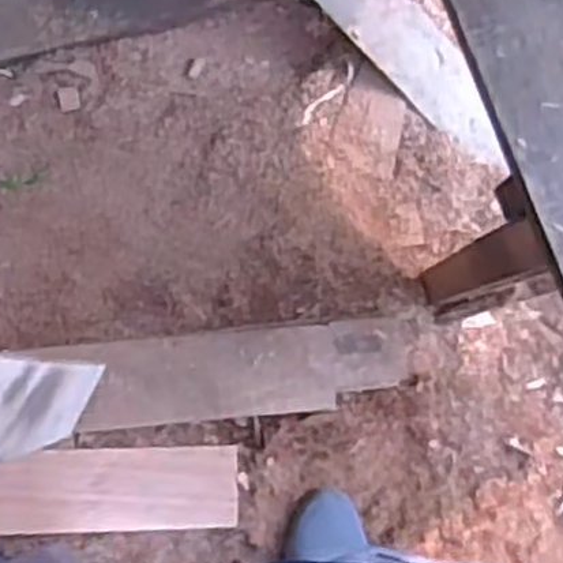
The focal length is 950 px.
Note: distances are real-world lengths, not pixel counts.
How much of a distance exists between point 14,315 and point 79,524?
0.312m

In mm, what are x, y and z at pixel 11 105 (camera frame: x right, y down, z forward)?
(-424, -275, 1450)

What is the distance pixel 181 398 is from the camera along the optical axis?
4.333 ft

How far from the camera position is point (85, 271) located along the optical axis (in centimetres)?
144.5

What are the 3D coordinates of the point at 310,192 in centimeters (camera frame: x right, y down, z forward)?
(4.4, -14.0, 148.2)

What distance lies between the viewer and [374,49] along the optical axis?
150.4 centimetres

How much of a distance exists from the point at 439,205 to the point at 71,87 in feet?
1.990

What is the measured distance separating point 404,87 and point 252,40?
0.262 m

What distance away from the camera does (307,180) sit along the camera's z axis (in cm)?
148.6

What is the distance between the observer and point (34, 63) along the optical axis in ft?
4.718

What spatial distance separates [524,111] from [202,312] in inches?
27.73

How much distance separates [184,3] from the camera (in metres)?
1.487

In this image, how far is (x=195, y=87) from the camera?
1520 millimetres

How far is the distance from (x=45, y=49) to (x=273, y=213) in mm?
437

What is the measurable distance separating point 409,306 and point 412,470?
23.3 cm

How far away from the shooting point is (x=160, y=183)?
1.463 meters

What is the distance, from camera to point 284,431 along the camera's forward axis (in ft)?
4.616

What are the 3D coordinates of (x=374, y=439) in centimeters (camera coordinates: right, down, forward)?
(13.1, 22.2, 141.6)
